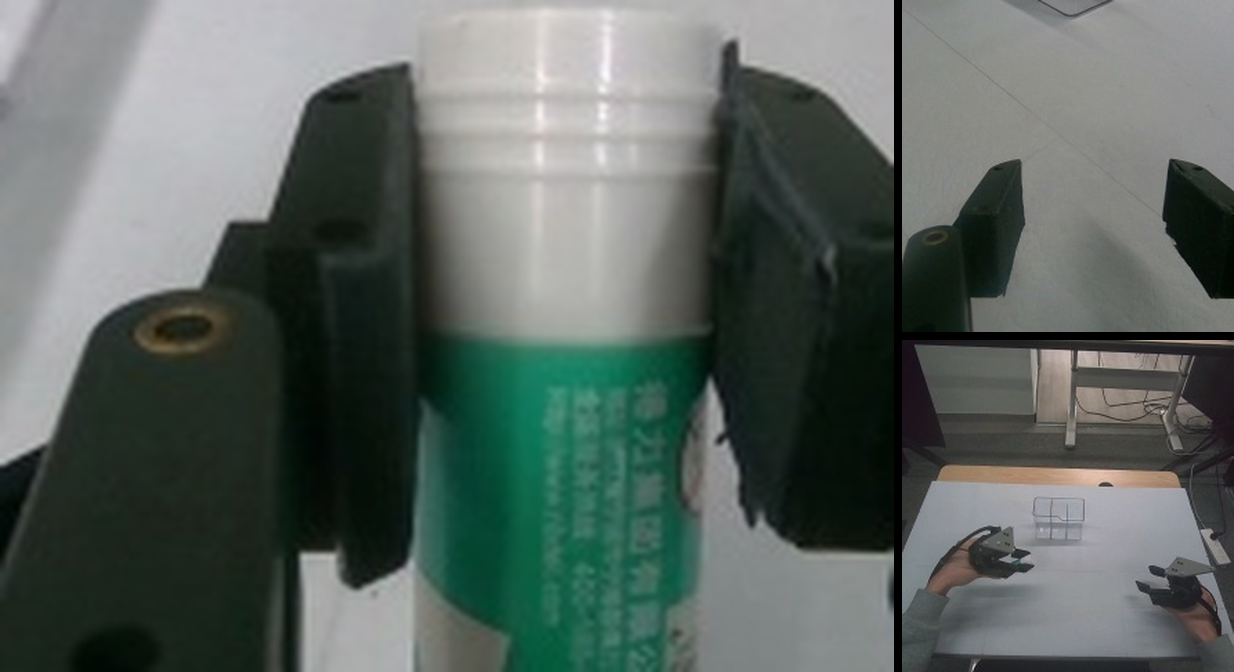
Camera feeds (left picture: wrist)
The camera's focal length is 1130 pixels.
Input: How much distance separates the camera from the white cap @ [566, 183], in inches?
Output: 3.5 in
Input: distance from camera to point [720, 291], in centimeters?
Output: 9.6 cm
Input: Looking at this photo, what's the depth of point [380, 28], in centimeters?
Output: 22.1 cm
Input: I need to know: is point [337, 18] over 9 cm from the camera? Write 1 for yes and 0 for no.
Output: 1
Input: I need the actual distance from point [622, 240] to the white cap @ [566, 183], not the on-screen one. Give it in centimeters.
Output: 0.6 cm
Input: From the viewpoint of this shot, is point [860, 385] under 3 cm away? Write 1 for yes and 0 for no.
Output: 0
